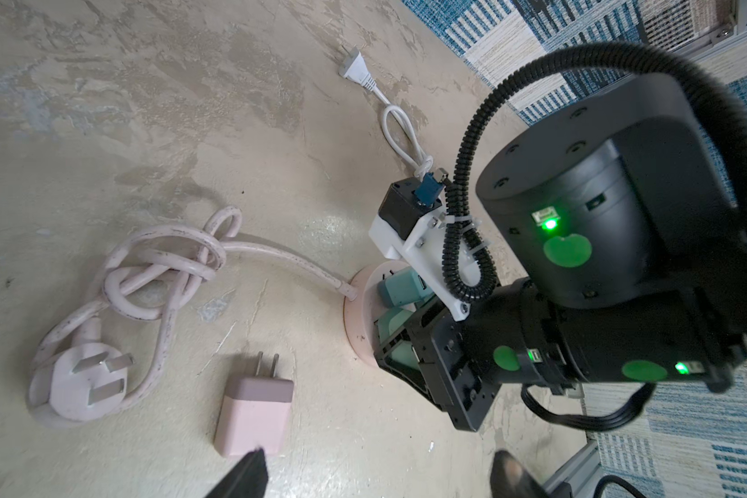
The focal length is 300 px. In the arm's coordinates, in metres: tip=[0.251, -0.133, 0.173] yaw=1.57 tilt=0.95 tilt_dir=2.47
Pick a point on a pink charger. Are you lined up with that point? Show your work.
Pink charger: at (257, 400)
Spot straight below the gripper: (232, 383)
Offset right in the image ~ 0.015 m
Offset up in the image ~ -0.011 m
Image right, in the arm's axes = (cos(yaw), sin(yaw)) = (cos(1.57), sin(1.57)) = (0.001, 1.000)
Image up, in the arm's axes = (-sin(yaw), cos(yaw)) = (-1.000, 0.001)
Move = offset right * image right + offset up * image up = 0.015 * (0.001, 1.000) + (-0.011) * (-1.000, 0.001) = (0.011, 0.015) m
New position = tip + move = (0.251, -0.133) + (0.011, 0.015) = (0.262, -0.118) m
Length of the move = sqrt(0.011**2 + 0.015**2) = 0.019 m
Lined up (within 0.02 m)? 0.019 < 0.02, so yes
